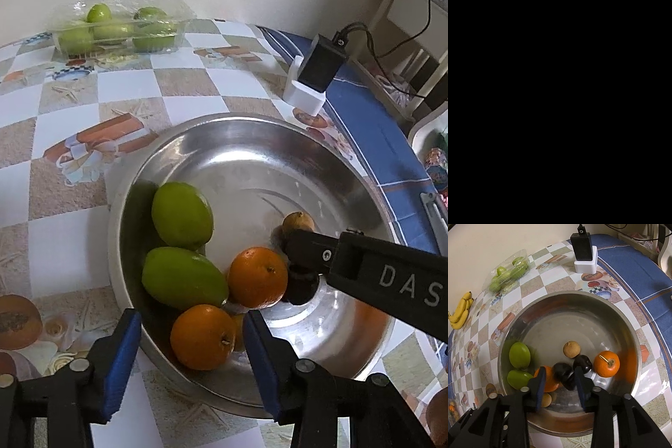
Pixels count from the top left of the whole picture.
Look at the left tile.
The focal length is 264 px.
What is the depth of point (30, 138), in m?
0.20
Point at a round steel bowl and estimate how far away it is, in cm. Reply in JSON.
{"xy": [270, 133], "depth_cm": 21.6}
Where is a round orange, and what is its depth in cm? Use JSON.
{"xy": [203, 337], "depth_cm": 13.0}
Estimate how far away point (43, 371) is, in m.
0.14
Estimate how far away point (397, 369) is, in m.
0.18
